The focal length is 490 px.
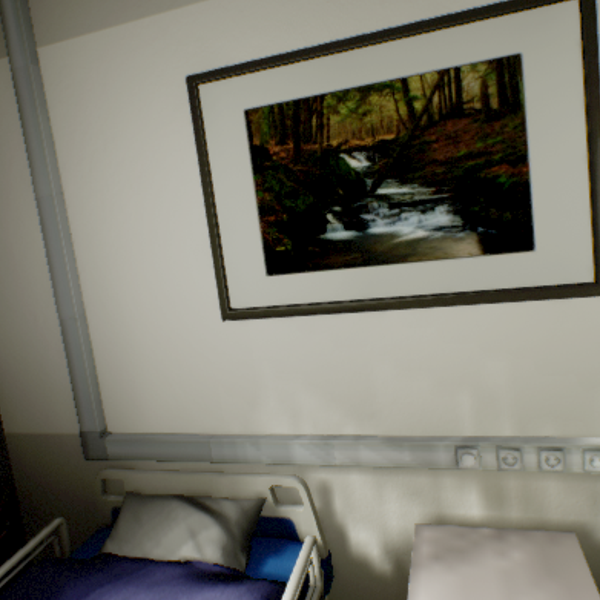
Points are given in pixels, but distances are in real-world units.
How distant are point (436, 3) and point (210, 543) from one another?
1.90m

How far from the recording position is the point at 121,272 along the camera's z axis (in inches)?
78.1

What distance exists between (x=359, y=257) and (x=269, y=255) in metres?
0.33

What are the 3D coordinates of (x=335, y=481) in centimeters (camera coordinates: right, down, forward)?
(13, 68, 188)

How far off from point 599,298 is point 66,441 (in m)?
2.19

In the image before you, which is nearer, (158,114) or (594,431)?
(594,431)

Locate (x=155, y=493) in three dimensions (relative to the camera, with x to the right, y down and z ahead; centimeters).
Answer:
(-59, 79, 205)

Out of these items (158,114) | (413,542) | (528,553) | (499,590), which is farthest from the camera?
(158,114)

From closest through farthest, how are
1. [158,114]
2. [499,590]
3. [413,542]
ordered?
[499,590], [413,542], [158,114]

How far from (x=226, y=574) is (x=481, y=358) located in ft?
3.56

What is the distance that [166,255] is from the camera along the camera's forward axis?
1.91 m

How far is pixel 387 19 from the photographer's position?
152 centimetres

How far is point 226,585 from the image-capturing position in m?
1.55

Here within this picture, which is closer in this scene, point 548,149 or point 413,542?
point 548,149

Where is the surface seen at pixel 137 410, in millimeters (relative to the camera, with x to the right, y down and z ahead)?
(-683, 459, 2091)

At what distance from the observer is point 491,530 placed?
1682 mm

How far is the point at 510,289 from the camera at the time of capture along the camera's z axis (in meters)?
1.55

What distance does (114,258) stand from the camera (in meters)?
1.98

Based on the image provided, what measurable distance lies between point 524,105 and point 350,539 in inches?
64.5

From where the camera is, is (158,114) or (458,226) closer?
(458,226)

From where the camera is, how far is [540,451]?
1.58 meters

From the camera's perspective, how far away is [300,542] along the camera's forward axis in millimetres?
1854

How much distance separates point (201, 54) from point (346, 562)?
77.5 inches
